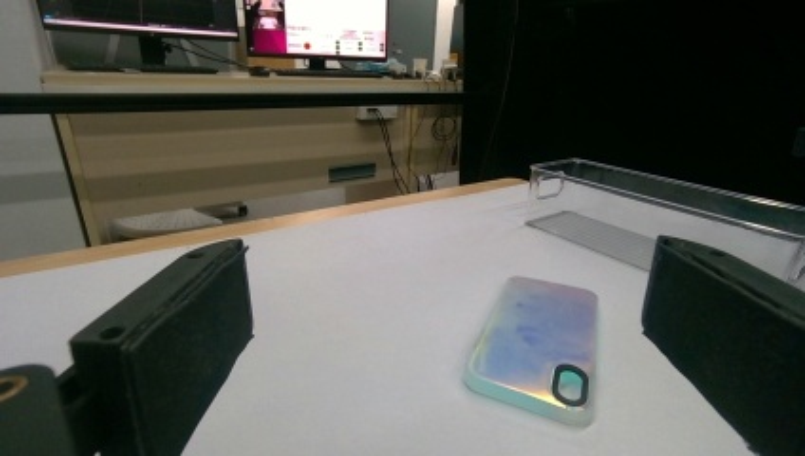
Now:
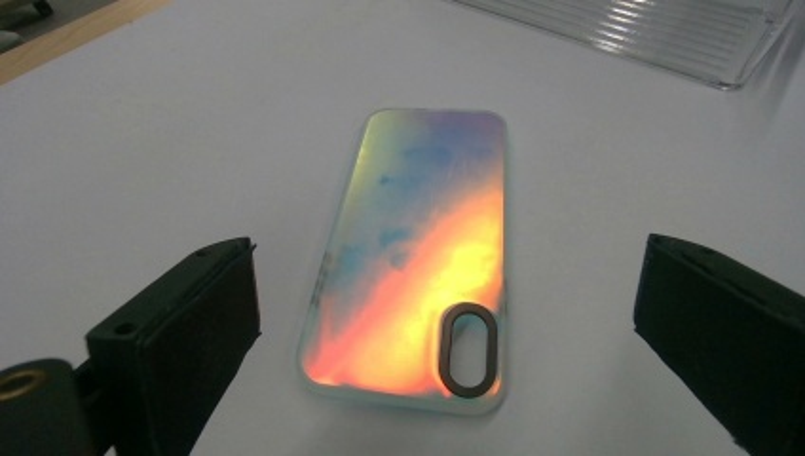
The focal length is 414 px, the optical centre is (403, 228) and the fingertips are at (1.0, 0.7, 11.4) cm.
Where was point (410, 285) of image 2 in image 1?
[535, 350]
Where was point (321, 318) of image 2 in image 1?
[481, 352]
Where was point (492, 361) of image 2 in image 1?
[584, 393]
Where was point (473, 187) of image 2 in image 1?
[576, 318]
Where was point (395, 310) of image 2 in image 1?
[526, 358]
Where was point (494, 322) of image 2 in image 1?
[586, 376]
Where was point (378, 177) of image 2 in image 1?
[516, 303]
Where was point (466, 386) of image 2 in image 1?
[568, 398]
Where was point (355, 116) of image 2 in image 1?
[498, 278]
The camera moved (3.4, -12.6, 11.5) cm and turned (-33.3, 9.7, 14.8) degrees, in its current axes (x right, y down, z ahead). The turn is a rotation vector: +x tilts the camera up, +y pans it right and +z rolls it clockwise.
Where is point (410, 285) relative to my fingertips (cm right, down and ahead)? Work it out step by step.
Match in image 1: (535, 350)
Lens distortion: small
Without the rotation = (535, 350) rotated by (33.3, -9.7, -14.8) degrees = (456, 76)
Disparity in y = 76 - 285 = -209 px
Pixels from centre = 76 - 228 = -152 px
Depth = (focal length * move down - pixels from centre * move ahead) / disparity = (414 * (-12.6) - (-152) * 11.5) / (-209) = (-5216.4 - (-1748)) / (-209) = -3468.4 / (-209) = 16.6 cm
Right of the camera = (x - centre x) * depth / focal length = (410 - 403) * 16.6 / 414 = 0.3 cm
Down from the camera = (y - centre y) * depth / focal length = (285 - 228) * 16.6 / 414 = 2.3 cm
From the fingertips = (right, down, depth) - fingertips = (0.3, 2.3, 16.6) - (1.0, 0.7, 11.4) = (-0.7, 1.6, 5.2) cm
Between the fingers? no
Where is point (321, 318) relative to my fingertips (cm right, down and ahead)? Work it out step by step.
Match in image 1: (481, 352)
Lens distortion: small
Without the rotation = (481, 352) rotated by (33.3, -9.7, -14.8) degrees = (406, 92)
Disparity in y = 92 - 318 = -226 px
Pixels from centre = 92 - 228 = -136 px
Depth = (focal length * move down - pixels from centre * move ahead) / disparity = (414 * (-12.6) - (-136) * 11.5) / (-226) = (-5216.4 - (-1564)) / (-226) = -3652.4 / (-226) = 16.2 cm
Right of the camera = (x - centre x) * depth / focal length = (321 - 403) * 16.2 / 414 = -3.2 cm
Down from the camera = (y - centre y) * depth / focal length = (318 - 228) * 16.2 / 414 = 3.5 cm
From the fingertips = (right, down, depth) - fingertips = (-3.2, 3.5, 16.2) - (1.0, 0.7, 11.4) = (-4.2, 2.8, 4.8) cm
Between the fingers? no
